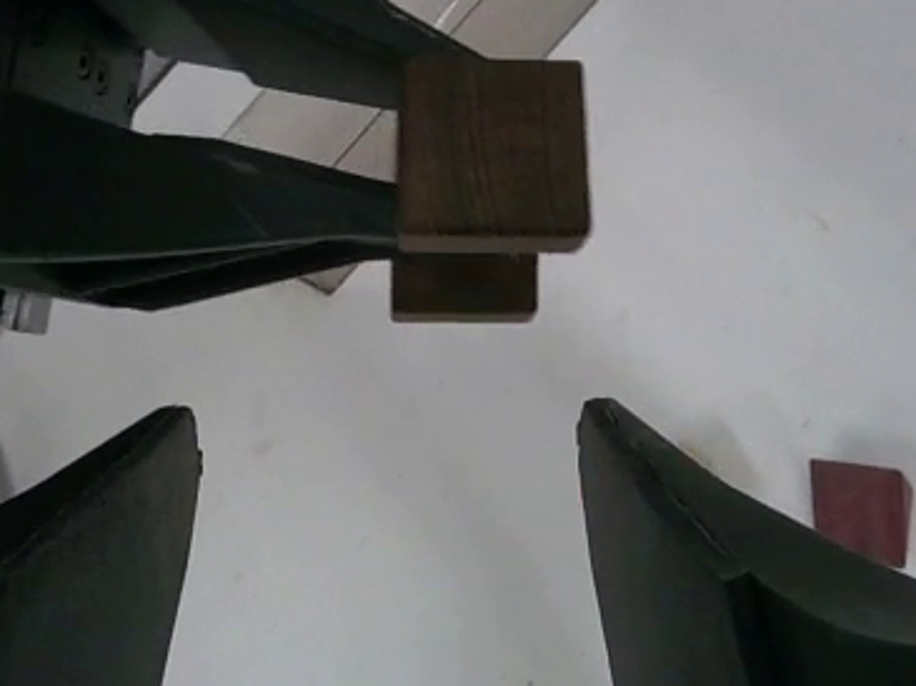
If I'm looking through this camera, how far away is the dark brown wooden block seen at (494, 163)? Roughly 152 millimetres
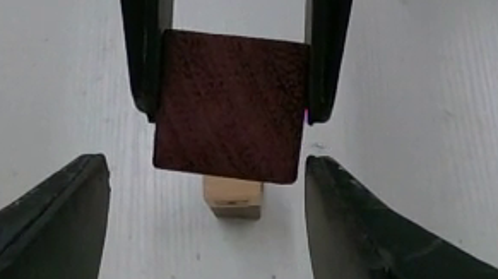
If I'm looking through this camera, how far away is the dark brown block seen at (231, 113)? Roughly 136 millimetres
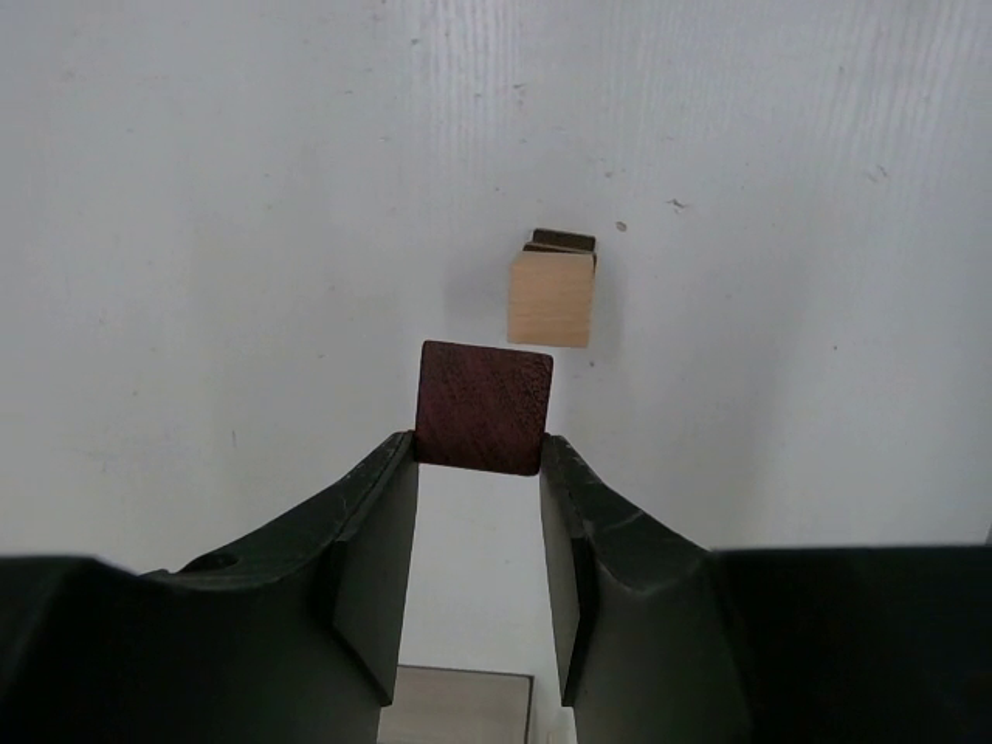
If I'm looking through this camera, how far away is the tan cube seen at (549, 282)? Roughly 217 millimetres
